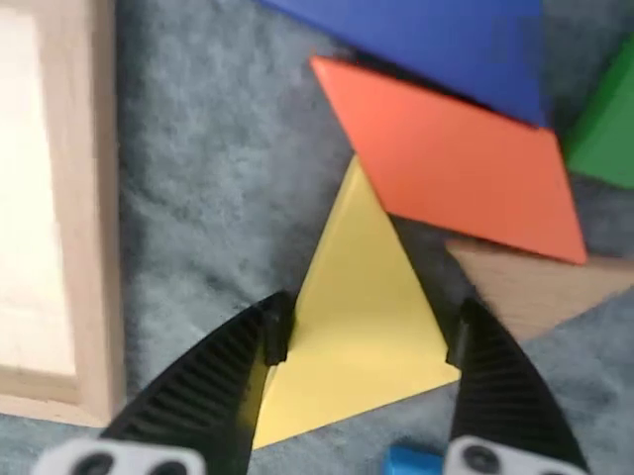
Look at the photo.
Question: Checking: how far is the point at (147, 453) from my camera right now (centimeters)?
Answer: 7.0 centimeters

Question: Pick the nearer of the point at (513, 43) and the point at (353, 315).
Answer: the point at (513, 43)

Question: Is the point at (540, 94) less than 3.6 centimeters away from where the picture was taken?
Answer: no

Question: I need to know: is the point at (355, 444) over 9 centimeters from the camera?
Answer: yes

Question: Distance of the point at (360, 220) from the lens (centimeters)?
Answer: 9.6 centimeters

Question: What's the distance from my viewpoint to the point at (473, 242) (centimeters)?
Answer: 10.2 centimeters

Question: Q: distance between the point at (540, 94) and the point at (360, 220) (centimeters)?
Answer: 4.1 centimeters

